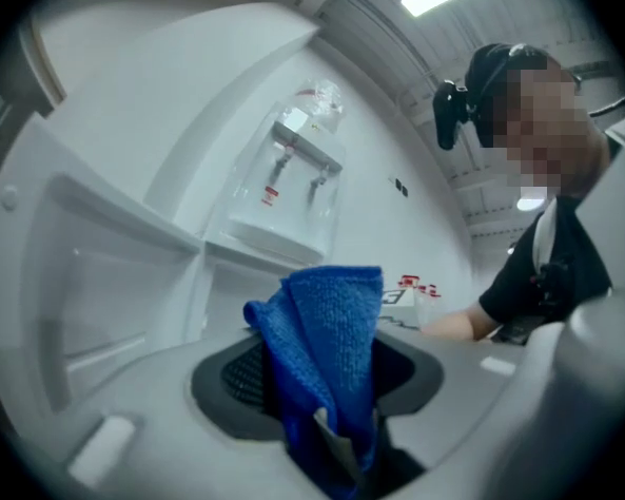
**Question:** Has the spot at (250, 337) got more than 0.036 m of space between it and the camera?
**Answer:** yes

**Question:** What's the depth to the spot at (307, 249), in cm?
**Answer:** 33.9 cm

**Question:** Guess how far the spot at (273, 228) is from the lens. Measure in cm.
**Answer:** 35.5 cm

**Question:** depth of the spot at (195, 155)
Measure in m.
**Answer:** 0.402 m

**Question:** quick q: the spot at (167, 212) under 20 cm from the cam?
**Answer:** no

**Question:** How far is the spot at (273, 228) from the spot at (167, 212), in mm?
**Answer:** 345 mm

